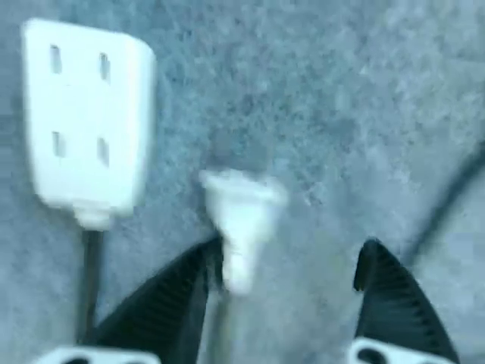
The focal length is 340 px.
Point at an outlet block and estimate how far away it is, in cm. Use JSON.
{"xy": [87, 122], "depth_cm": 8.5}
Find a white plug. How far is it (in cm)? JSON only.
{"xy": [241, 216], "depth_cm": 10.9}
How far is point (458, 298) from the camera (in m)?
0.12
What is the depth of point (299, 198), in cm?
11.2
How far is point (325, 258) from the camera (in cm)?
11.7
